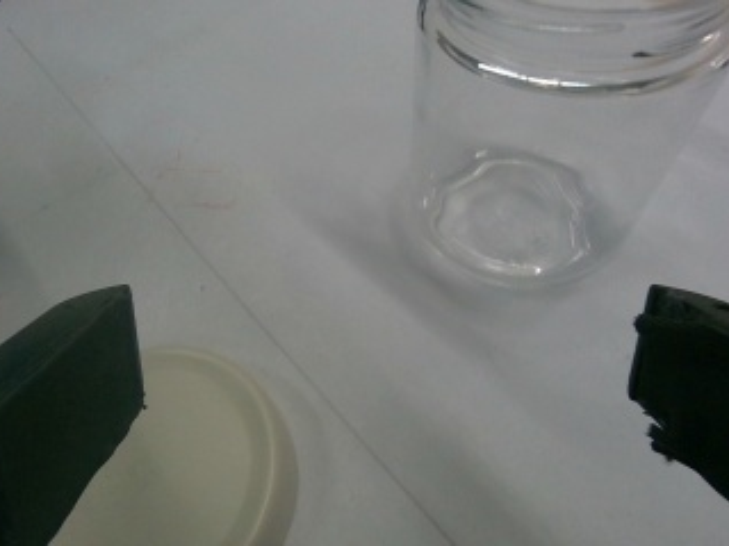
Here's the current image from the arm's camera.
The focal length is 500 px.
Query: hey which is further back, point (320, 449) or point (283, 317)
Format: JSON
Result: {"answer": "point (283, 317)"}
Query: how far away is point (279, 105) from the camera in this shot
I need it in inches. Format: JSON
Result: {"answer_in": 10.6}
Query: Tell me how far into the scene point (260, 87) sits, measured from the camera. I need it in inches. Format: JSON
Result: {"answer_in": 11.0}
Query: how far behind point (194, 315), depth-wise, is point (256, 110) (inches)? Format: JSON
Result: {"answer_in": 3.0}
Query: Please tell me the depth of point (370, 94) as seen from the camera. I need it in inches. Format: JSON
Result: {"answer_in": 10.7}
